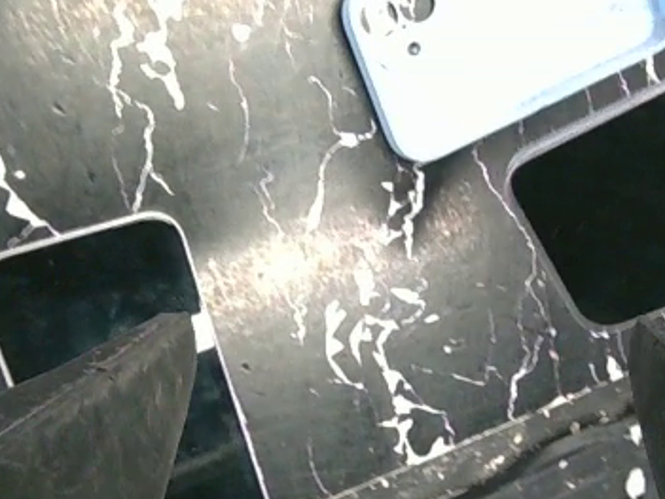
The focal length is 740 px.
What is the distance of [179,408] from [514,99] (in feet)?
0.75

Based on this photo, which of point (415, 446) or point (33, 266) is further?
point (415, 446)

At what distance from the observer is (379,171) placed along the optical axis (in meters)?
0.31

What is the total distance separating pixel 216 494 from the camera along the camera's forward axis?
298 mm

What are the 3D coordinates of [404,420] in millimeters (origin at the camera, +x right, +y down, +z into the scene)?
(32, 76, 329)

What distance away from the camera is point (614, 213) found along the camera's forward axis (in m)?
0.22

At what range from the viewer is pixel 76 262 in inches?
10.68

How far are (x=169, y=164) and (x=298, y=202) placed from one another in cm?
5.1

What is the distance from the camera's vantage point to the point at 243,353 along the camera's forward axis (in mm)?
301

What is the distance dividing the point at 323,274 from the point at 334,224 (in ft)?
0.07

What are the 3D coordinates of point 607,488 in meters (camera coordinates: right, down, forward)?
(0.144, 0.126, 0.377)

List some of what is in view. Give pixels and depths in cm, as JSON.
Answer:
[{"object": "light blue phone case", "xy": [510, 16], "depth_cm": 31.3}]

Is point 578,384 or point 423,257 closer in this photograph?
point 423,257

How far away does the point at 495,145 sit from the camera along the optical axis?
32.1cm

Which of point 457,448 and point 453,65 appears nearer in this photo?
point 453,65

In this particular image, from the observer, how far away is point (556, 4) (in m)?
0.32

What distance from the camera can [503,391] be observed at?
1.126ft

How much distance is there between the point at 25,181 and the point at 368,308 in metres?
0.14
